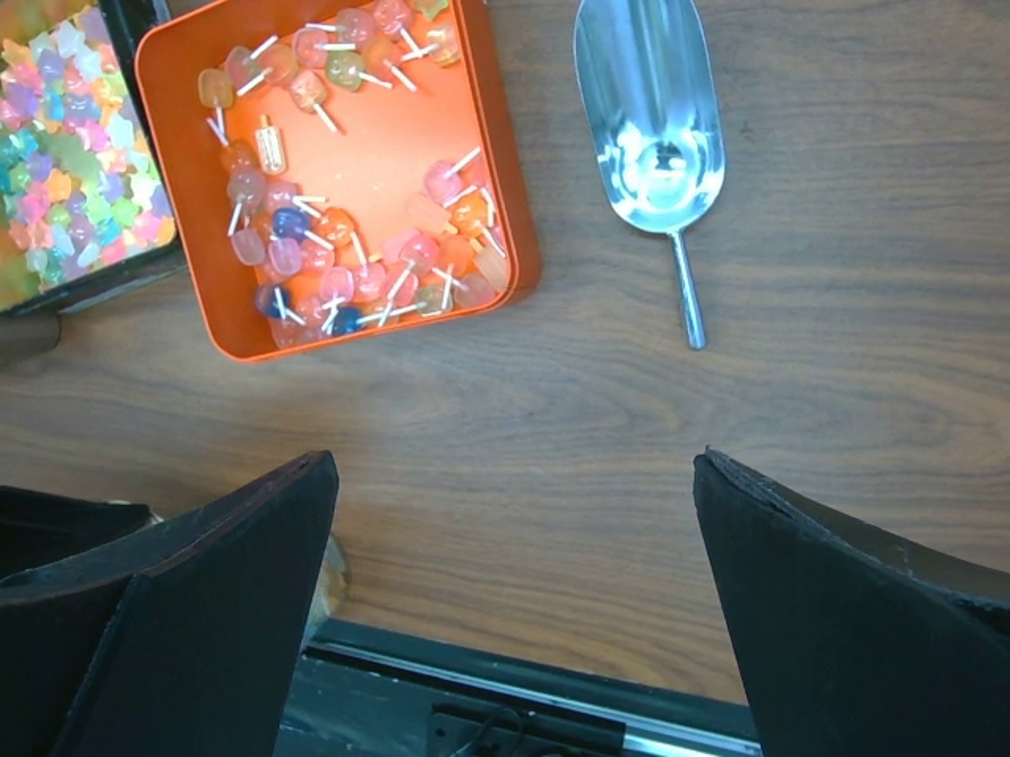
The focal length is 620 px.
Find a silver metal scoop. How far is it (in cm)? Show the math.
Location: (643, 71)
Endpoints: (602, 182), (723, 159)
Size in the image = √((723 − 602)² + (182 − 159)²) = 123 px
Real size ≈ 5.8 cm
Distance from the camera = focal length × real size / size in the image = 620 × 5.8 / 123 = 29.2 cm
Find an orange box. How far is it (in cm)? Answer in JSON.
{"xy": [398, 130], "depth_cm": 35.8}
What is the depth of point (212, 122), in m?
0.376
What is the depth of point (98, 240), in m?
0.412
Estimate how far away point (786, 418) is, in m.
0.339
